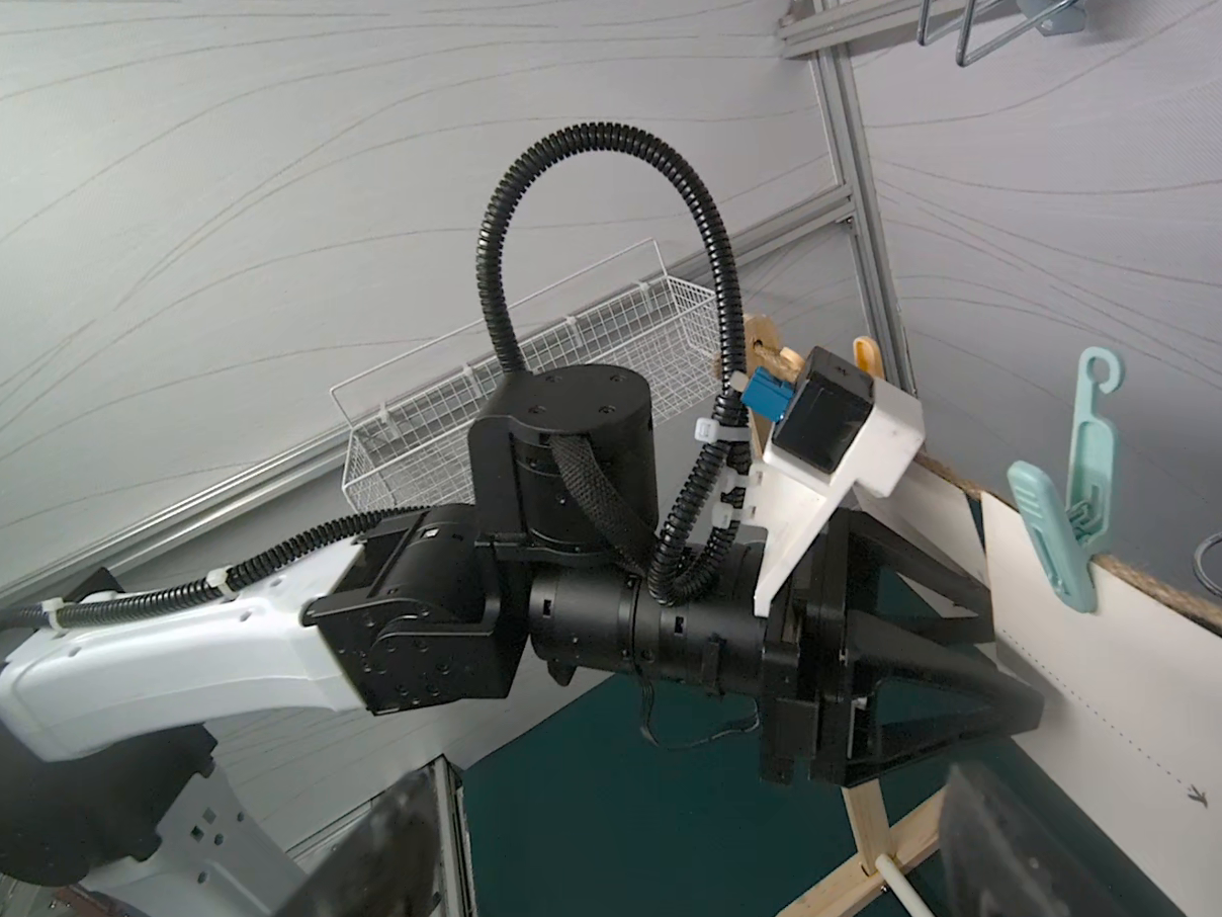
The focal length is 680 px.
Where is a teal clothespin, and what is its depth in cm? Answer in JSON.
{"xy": [1067, 532], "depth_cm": 20.2}
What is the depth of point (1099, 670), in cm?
22.5
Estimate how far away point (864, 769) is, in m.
0.280
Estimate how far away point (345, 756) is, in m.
0.794
